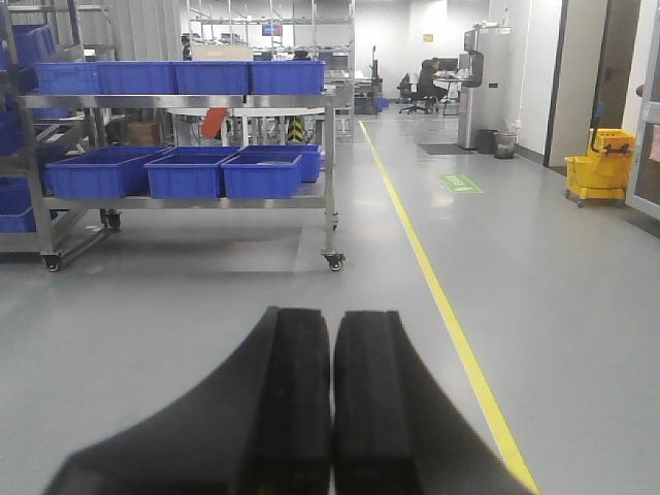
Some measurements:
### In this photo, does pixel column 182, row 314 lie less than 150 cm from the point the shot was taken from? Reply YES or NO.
NO

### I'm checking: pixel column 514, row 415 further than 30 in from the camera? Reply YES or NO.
YES

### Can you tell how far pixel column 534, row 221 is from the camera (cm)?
~317.4 cm

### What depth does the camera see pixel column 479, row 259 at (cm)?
~261.9 cm

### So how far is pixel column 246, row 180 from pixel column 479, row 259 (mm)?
~1256 mm

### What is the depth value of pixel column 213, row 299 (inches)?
~86.9 in

